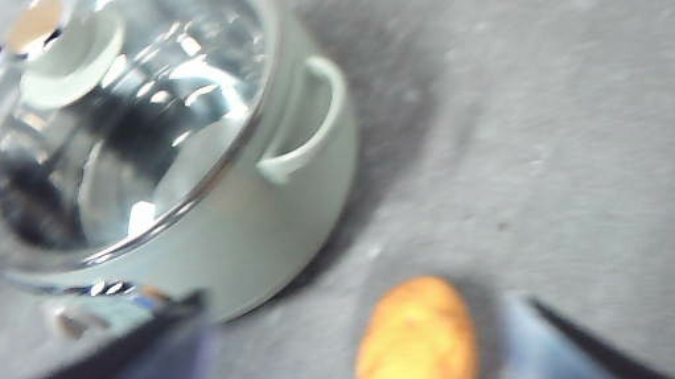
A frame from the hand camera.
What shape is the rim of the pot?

The rim of the pot is round.

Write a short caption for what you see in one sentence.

A pale green pot and a rounded orange object sit on a grey surface, with gripper fingers at the bottom edge.

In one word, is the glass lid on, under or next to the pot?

On

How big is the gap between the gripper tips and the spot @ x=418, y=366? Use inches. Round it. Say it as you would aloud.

Seven inches.

